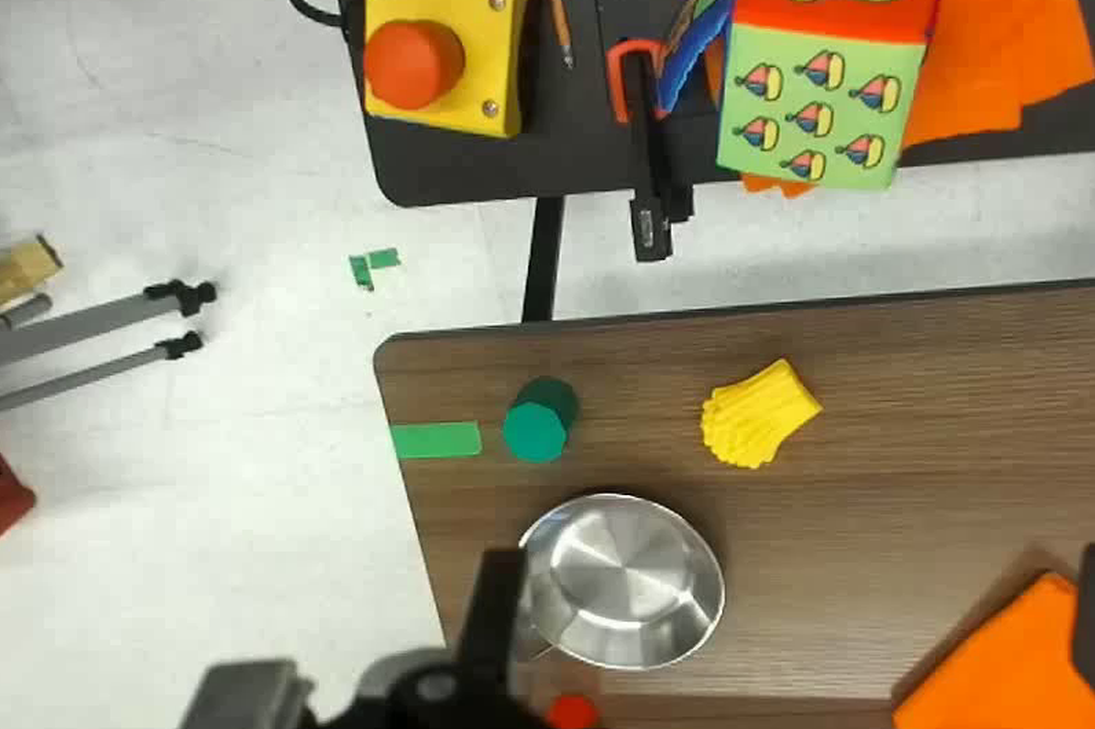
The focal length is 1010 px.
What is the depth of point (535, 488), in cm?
65.9
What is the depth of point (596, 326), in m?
0.599
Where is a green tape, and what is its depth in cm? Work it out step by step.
Position in the image: (428, 442)
Edges: (394, 442), (481, 438)
Size in the image = sqrt((481 - 394)^2 + (442 - 438)^2) = 87 px
True size: about 5.9 cm
Depth = focal length * true size / size in the image = 1010 * 5.9 / 87 = 68.5 cm
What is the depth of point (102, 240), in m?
1.415
